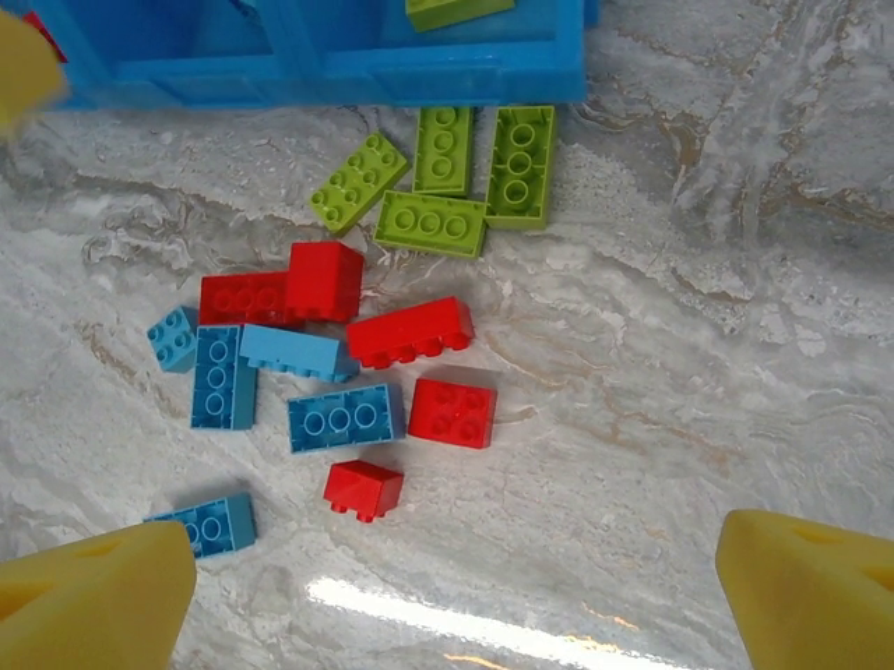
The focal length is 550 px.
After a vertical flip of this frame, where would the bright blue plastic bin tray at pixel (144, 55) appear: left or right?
left
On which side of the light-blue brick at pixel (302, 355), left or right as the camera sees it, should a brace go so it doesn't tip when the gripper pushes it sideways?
left
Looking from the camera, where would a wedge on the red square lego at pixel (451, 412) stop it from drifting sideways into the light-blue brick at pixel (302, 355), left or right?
left
